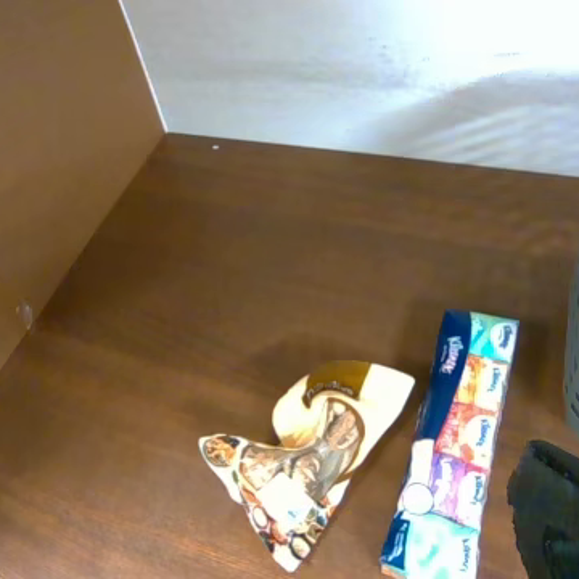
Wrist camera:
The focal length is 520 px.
Question: The beige snack packet at pixel column 336, row 410 - right of the hand or not?
a. No
b. Yes
Answer: b

Question: How far ahead, along the approach direction, is the beige snack packet at pixel column 336, row 410 from the gripper fingers?
a. 22 cm
b. 15 cm
c. 34 cm
d. 9 cm
Answer: c

